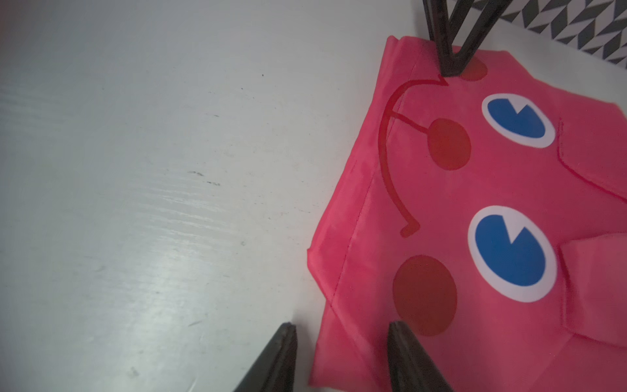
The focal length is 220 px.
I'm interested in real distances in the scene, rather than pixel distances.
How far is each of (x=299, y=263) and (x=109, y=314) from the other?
0.083 meters

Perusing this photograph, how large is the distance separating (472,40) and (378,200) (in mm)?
142

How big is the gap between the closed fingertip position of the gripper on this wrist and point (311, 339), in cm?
1.4

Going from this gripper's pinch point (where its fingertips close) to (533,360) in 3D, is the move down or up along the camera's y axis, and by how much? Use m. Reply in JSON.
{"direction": "down", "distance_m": 0.026}

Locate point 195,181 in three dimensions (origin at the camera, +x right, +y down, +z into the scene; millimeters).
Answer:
(-68, -10, 119)

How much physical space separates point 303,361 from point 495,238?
5.04 inches

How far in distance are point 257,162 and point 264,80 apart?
0.202 ft

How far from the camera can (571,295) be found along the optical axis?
0.126 metres

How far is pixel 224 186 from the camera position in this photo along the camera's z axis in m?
0.121

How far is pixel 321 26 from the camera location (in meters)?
0.189

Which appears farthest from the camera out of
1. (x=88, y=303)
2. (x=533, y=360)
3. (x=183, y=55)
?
(x=183, y=55)

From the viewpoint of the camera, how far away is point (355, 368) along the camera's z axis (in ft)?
0.322

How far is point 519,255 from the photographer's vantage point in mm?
132

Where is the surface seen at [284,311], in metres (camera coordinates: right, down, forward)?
(-0.017, 0.050, 0.106)

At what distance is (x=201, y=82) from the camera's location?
14.2 centimetres

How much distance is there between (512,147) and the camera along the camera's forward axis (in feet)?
0.540

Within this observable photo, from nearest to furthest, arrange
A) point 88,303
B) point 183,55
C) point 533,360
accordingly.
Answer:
1. point 88,303
2. point 533,360
3. point 183,55

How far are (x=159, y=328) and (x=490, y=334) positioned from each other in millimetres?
158

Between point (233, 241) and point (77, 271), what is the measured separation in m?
0.064

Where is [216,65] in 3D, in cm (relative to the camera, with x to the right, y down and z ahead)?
(-7.1, -8.6, 14.9)

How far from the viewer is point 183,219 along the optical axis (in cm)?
11.1

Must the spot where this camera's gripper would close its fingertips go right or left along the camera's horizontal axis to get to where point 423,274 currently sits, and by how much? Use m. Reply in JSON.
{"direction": "right", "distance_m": 0.050}

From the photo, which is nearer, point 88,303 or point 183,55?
point 88,303

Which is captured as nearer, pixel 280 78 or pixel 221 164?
pixel 221 164

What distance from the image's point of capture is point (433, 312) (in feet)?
0.365

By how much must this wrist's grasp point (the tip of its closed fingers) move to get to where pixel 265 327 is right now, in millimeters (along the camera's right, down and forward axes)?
(-30, 4, 7)

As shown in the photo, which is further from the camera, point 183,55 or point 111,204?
point 183,55
